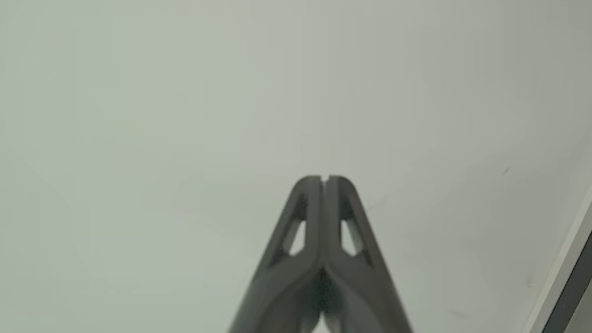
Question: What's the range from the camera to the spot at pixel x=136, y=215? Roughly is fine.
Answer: 68 centimetres

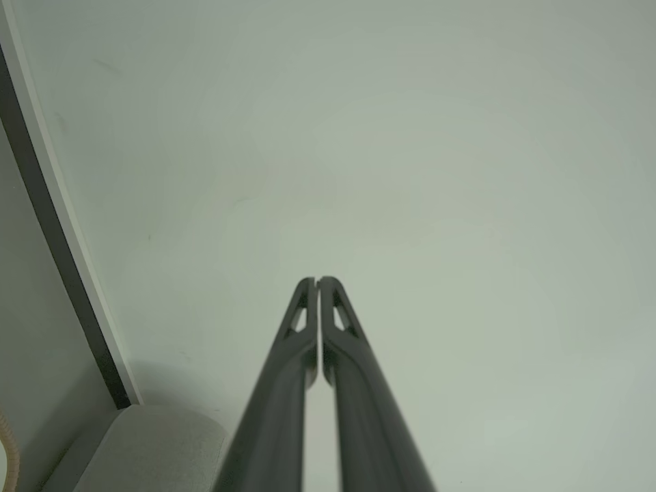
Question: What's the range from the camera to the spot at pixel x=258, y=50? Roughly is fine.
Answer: 48 centimetres

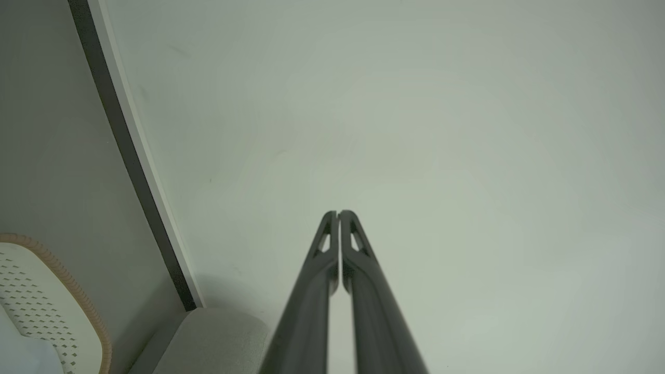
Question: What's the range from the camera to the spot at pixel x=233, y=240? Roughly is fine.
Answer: 71 centimetres

